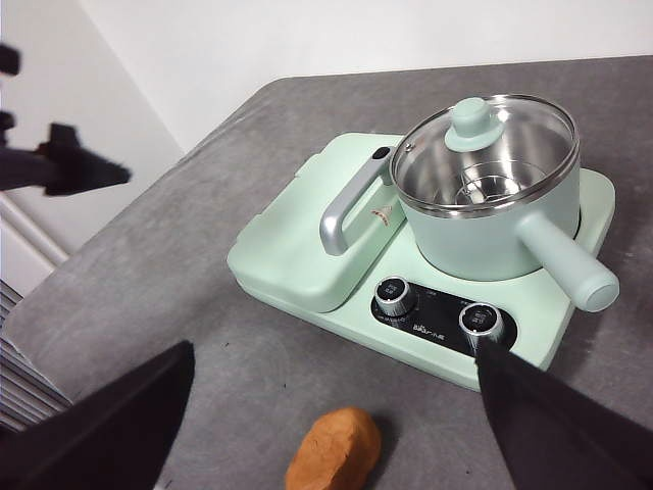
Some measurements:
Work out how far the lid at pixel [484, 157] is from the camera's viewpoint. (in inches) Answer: 15.3 inches
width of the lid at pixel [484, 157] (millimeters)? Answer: 96 millimeters
